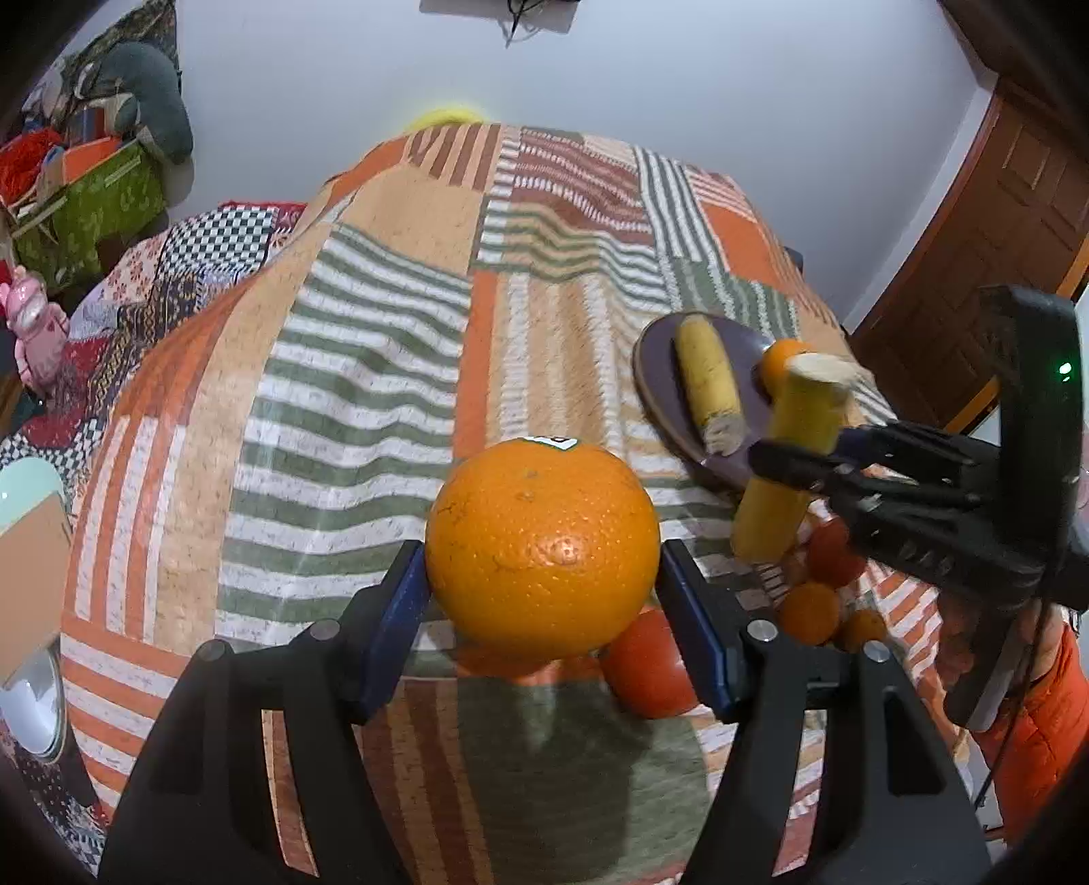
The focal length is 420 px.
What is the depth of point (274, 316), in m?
0.20
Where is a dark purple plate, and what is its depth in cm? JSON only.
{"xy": [655, 367], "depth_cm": 29.6}
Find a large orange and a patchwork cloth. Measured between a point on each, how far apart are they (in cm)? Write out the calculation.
Large orange: pixel (542, 536), depth ≈ 9.3 cm
Patchwork cloth: pixel (467, 290), depth ≈ 31.3 cm
Offset across the image ≈ 15.3 cm
Depth offset = 31.3 − 9.3 = 22.0 cm
Straight-line distance = √(offset across the image² + depth offset²) = √(15.3² + 22.0²) = 26.8 cm
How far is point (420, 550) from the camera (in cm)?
10.6
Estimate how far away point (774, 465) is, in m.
0.16
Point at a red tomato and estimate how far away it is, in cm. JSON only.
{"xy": [830, 557], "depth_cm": 20.8}
